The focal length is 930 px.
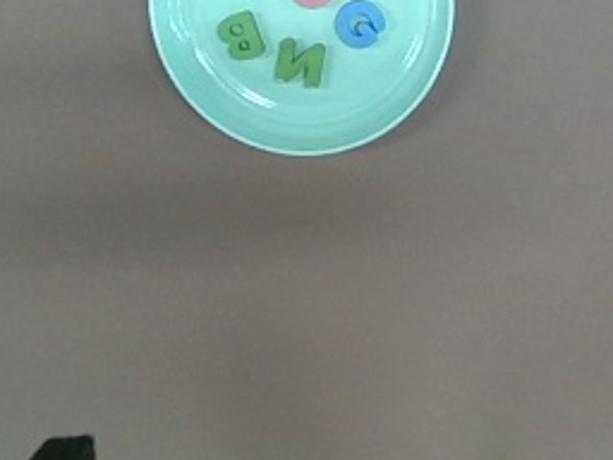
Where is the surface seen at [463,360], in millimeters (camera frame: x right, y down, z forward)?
(117, 96, 694)

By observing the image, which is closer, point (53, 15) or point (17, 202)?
point (53, 15)

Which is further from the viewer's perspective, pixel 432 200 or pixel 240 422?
pixel 240 422

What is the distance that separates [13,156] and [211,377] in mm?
215

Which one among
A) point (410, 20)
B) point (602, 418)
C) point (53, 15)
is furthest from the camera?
point (602, 418)

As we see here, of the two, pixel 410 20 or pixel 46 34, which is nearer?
pixel 410 20

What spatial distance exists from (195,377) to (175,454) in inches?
2.67

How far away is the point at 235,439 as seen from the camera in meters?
0.742

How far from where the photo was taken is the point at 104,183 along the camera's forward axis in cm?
68.3

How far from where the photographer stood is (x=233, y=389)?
2.383ft

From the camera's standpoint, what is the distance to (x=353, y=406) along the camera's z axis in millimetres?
718

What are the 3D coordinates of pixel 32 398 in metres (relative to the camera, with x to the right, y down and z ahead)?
(-0.203, 0.124, 0.752)

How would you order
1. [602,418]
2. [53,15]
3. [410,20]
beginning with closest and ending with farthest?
[410,20] → [53,15] → [602,418]

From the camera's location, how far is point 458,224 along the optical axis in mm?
657

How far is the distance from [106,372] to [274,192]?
0.193m

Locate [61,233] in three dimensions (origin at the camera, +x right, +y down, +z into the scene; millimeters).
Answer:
(-174, 0, 701)

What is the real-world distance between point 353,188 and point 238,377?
0.173 metres

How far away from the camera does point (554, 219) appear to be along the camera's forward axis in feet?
2.120

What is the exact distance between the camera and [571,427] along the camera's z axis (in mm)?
701

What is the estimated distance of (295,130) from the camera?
2.086ft

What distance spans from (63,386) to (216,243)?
16.8 cm

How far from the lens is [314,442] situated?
734mm

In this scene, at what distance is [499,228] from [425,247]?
5.5cm
